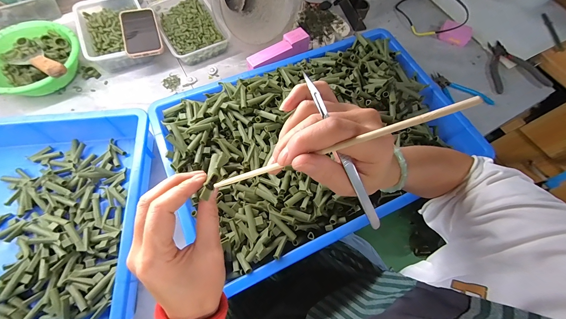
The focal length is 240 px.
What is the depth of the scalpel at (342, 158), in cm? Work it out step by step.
Edge pixels: (302, 72), (378, 228)
Real size across the view: about 13.3 cm
Size in pixels = sqrt((378 - 302)^2 + (228 - 72)^2) = 174 px
Distance = focal length * real size / size in pixels = 240 * 13.3 / 174 = 18.3 cm
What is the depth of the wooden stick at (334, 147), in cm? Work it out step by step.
Edge pixels: (214, 187), (482, 98)
Real size across the view: about 20.2 cm
Size in pixels = sqrt((482 - 214)^2 + (187 - 98)^2) = 282 px
Distance = focal length * real size / size in pixels = 240 * 20.2 / 282 = 17.2 cm
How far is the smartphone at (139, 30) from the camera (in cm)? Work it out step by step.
Edge pixels: (138, 8), (146, 57)
Real size across the view: about 11.4 cm
Size in pixels = sqrt((146 - 138)^2 + (57 - 8)^2) = 50 px
Distance = focal length * real size / size in pixels = 240 * 11.4 / 50 = 54.7 cm
